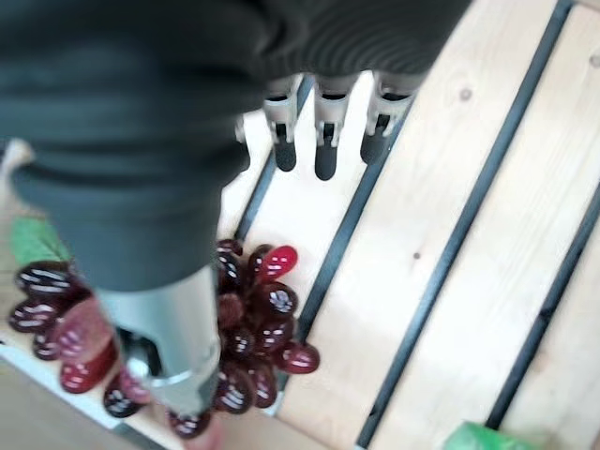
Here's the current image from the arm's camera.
Hey, which is nearer the camera, the point at (403, 200) or the point at (124, 288)? Use a full sentence. For the point at (403, 200) versus the point at (124, 288), closer to the camera is the point at (124, 288).
Report the depth value at the point at (444, 220). In centimetres, please. Use a full sentence. From the look of it, the point at (444, 220) is 21.8 centimetres from the camera.
What distance is the point at (333, 232) from the camera at, in centimetres? Answer in a sentence. The distance between the camera and the point at (333, 232) comes out to 23.0 centimetres.
How far from the camera would you say the point at (346, 56) is, in centimetres? Answer in a sentence. The distance between the camera and the point at (346, 56) comes out to 6.5 centimetres.
How far do you reckon the point at (346, 56) is from the point at (270, 236), in centimetres? Use a full sentence. From the point at (346, 56) to the point at (270, 236) it is 17.6 centimetres.
I'd like to know the distance between the point at (403, 200) and the point at (333, 232). In centimetres, please. Use a full sentence. The point at (333, 232) lies at a distance from the point at (403, 200) of about 5.7 centimetres.
